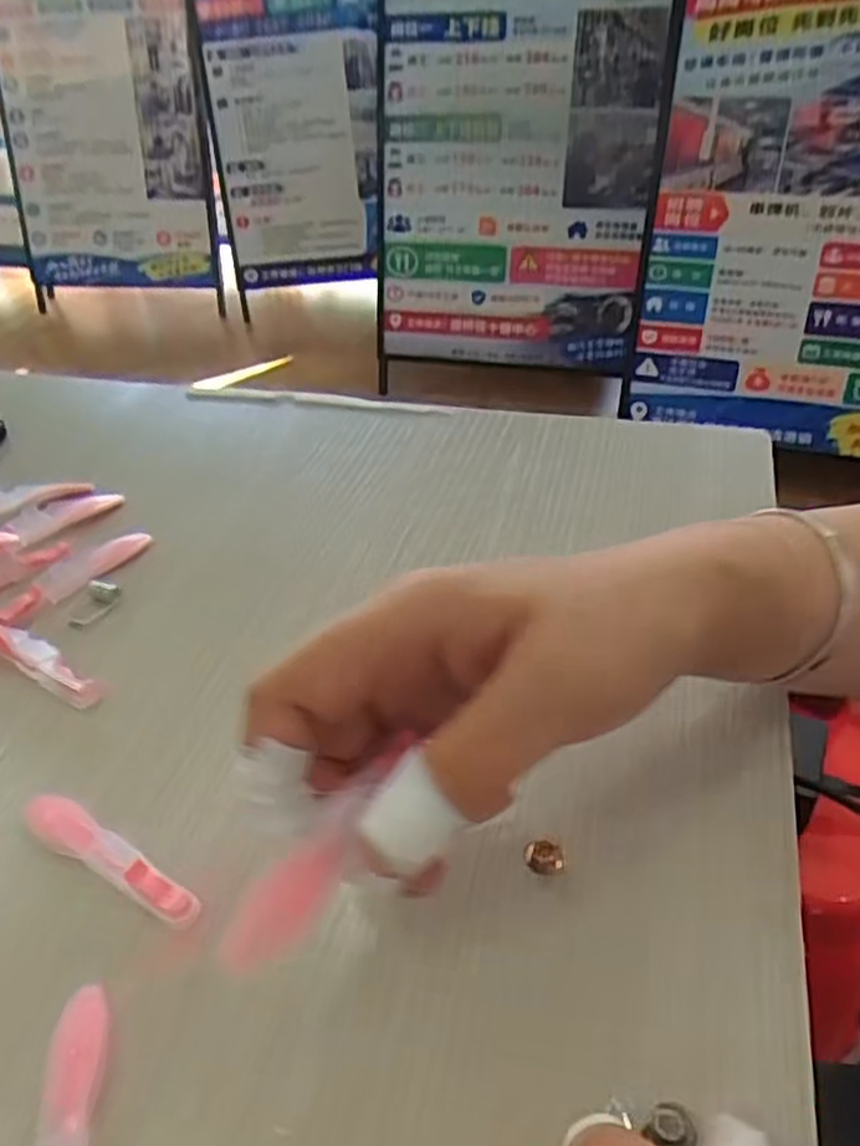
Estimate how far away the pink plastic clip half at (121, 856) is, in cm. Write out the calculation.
Edge pixels: (31, 801), (193, 922)
True size ≈ 6.4 cm
Size in the image = sqrt((193 - 31)^2 + (922 - 801)^2) = 202 px
Focal length ≈ 830 px
Depth = focal length * true size / size in the image = 830 * 6.4 / 202 = 26.3 cm
